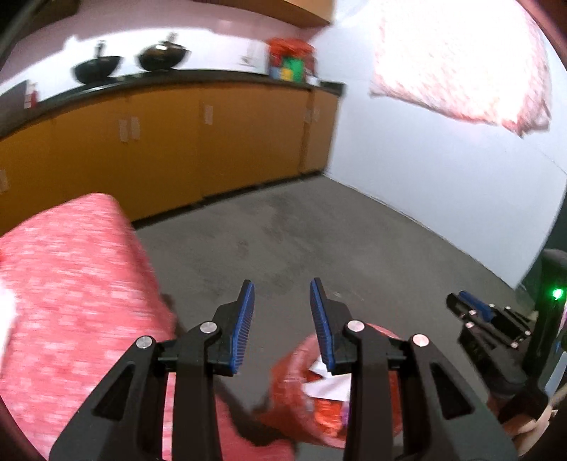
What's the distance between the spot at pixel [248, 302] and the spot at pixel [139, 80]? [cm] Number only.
106.5
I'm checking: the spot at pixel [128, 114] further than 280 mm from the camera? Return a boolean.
True
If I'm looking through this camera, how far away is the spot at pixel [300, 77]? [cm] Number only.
150.9
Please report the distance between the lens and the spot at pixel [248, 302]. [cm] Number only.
10.1
